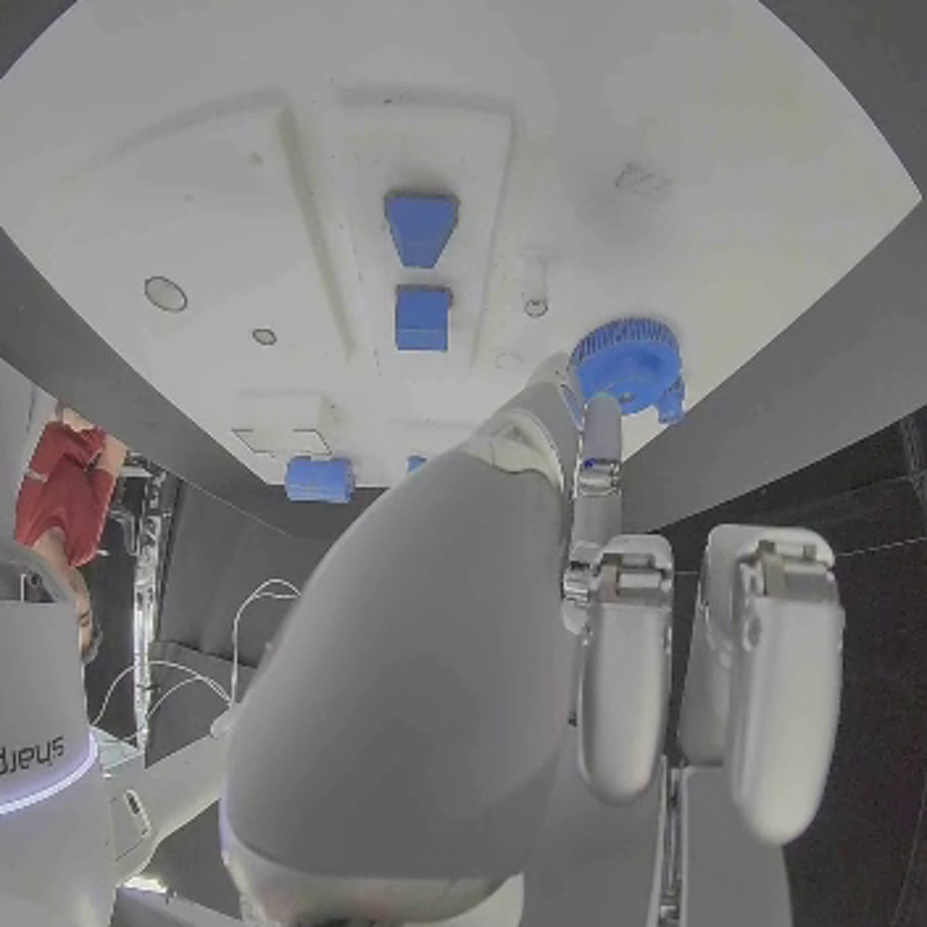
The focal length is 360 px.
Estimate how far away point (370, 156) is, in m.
0.084
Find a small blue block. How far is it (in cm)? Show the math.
Location: (422, 227)
Opposite edges: (421, 196), (421, 267)
Size in pixels = 267 - 196 = 71 px
True size ≈ 2.0 cm
Depth = focal length · true size / size in pixels = 360 · 2.0 / 71 = 10.1 cm
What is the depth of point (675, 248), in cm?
11.6
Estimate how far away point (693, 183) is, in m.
0.090
